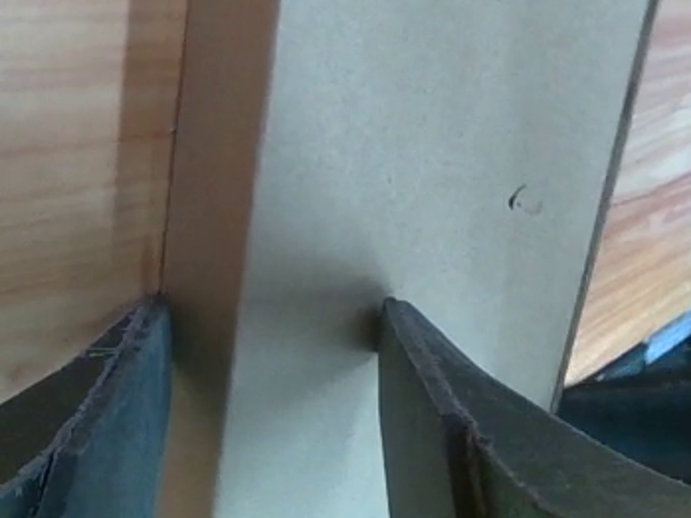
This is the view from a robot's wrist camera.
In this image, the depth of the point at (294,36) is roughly 12.3 cm.
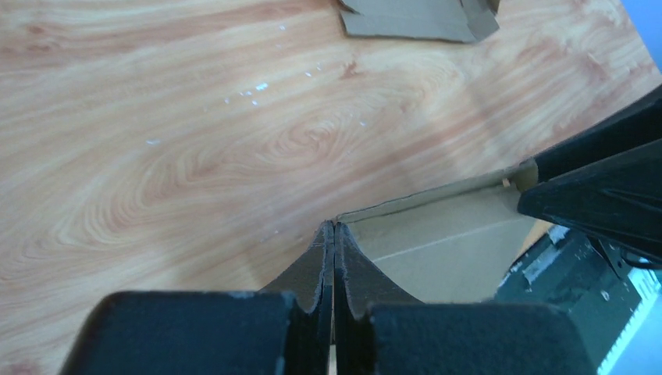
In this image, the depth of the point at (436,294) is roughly 17.9 cm.
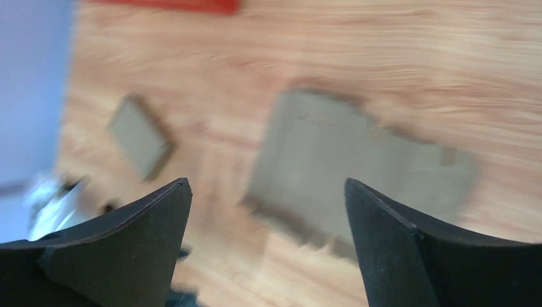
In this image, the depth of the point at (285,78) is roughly 35.9 cm.
